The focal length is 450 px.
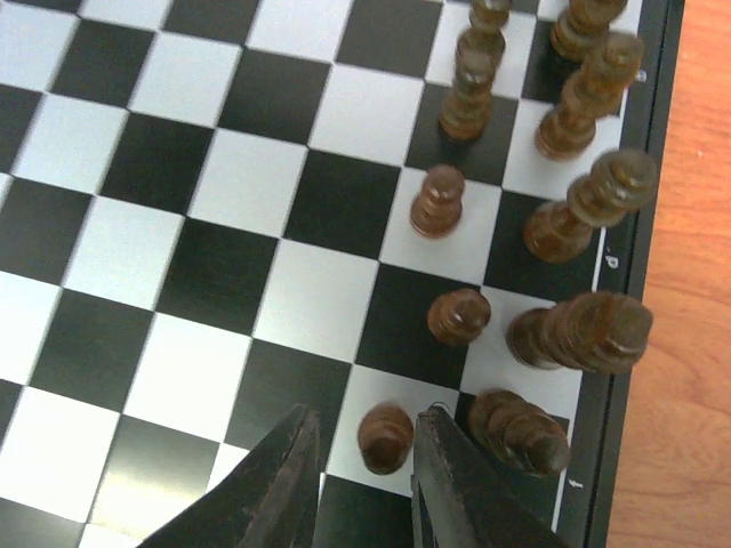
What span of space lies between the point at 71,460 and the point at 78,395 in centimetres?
1.9

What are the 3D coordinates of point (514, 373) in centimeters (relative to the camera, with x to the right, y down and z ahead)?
(4.3, 2.9, 12.9)

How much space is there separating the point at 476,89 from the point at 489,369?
0.08 m

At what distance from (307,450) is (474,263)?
8.1cm

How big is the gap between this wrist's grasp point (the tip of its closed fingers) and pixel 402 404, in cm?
3.5

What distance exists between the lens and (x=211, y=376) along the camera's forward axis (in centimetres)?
13.4

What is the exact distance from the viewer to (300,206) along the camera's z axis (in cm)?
14.2

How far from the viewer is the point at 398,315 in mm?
134

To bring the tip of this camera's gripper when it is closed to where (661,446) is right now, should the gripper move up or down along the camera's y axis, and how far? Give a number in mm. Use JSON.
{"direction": "down", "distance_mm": 20}

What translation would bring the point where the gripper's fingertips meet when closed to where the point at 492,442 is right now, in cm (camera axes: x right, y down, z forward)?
(2.9, 0.6, 1.0)

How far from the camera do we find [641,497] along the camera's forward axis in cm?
13.6

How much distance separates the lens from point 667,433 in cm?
13.9

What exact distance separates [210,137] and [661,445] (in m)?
0.18

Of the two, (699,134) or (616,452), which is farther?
(699,134)

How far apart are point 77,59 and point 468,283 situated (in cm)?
15.8

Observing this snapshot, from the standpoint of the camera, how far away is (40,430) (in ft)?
0.44

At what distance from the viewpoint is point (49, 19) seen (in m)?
0.16

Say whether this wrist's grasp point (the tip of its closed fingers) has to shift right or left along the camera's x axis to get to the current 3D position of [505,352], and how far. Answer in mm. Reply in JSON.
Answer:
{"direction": "right", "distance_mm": 40}

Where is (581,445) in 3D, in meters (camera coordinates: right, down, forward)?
(0.060, 0.048, 0.124)

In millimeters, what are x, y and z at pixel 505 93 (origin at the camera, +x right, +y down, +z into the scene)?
(46, -59, 146)

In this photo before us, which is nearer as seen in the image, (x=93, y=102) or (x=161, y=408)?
(x=161, y=408)

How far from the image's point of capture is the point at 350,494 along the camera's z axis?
0.412 feet

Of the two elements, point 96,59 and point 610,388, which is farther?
point 96,59

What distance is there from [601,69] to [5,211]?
7.26 inches

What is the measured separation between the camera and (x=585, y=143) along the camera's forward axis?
132mm
